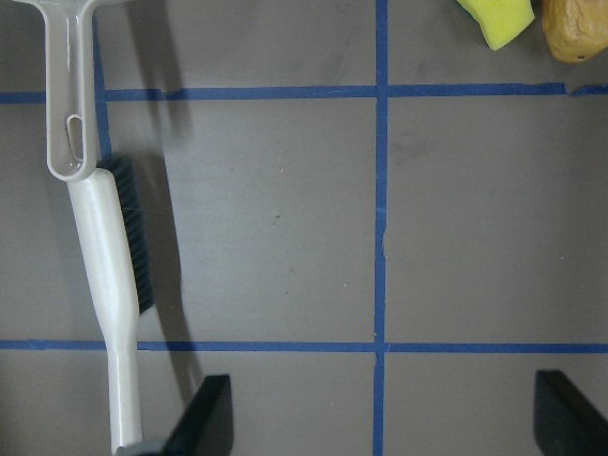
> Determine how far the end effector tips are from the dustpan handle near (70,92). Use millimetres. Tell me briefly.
About 318 mm from the dustpan handle near (70,92).
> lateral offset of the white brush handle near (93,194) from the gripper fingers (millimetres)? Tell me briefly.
Estimate: 210 mm left.
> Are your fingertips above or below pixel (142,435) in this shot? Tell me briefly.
In the shot, the fingertips are above pixel (142,435).
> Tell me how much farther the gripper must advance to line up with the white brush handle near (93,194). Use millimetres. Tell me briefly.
230 mm or so.
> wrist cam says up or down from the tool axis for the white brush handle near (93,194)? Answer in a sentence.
That's a move up.
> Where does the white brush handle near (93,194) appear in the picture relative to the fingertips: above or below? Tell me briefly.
The white brush handle near (93,194) appears above the fingertips in the picture.
